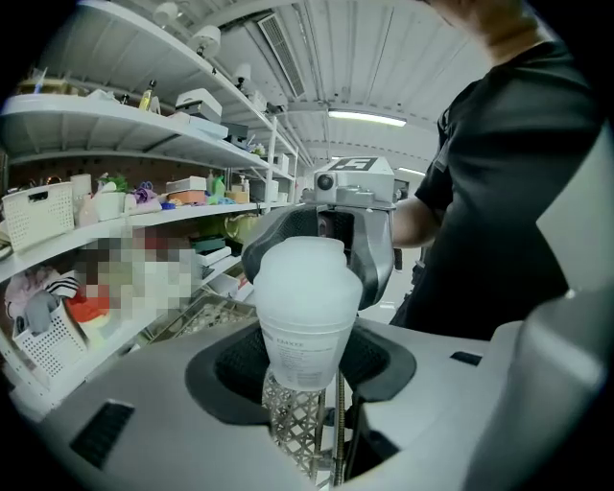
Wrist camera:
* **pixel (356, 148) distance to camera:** 368cm.
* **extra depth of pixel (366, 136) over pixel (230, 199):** 196cm.
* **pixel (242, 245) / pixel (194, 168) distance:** 93cm.
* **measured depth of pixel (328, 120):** 253cm.
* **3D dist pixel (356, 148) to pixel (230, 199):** 426cm.
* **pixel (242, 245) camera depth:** 131cm.
